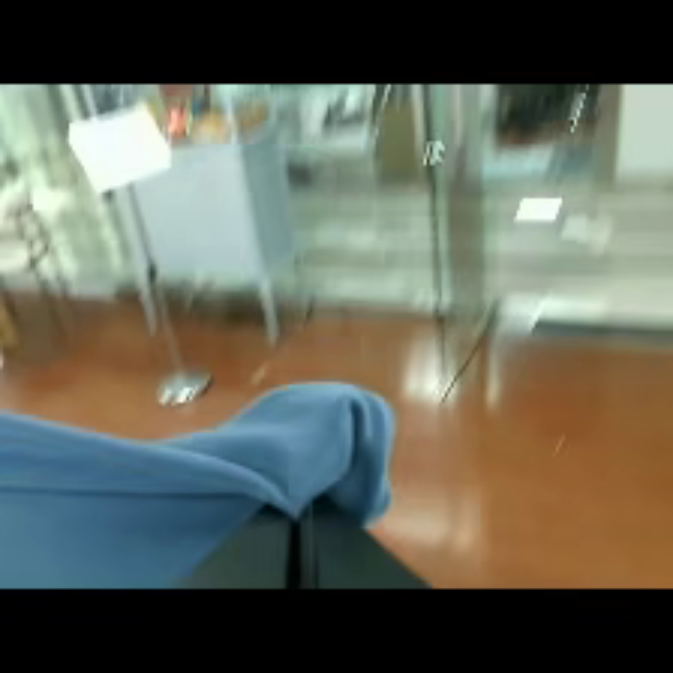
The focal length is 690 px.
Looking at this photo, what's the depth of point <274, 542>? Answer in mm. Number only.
155
